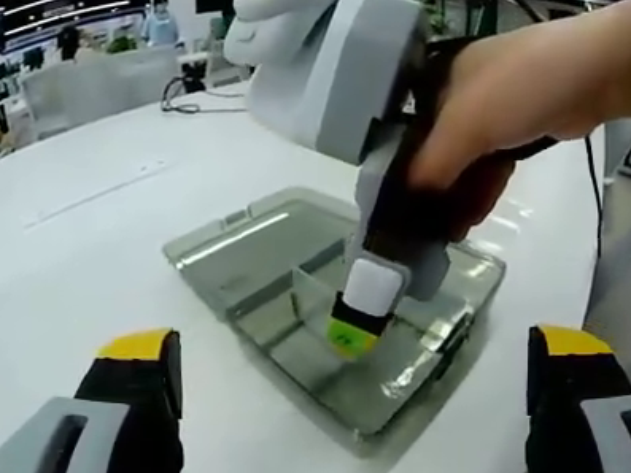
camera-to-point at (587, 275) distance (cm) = 24.9
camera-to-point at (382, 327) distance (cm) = 15.0
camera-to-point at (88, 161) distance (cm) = 56.0
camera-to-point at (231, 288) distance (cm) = 24.3
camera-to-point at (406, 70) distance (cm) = 9.8
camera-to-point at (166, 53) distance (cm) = 97.7
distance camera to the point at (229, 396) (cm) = 19.8
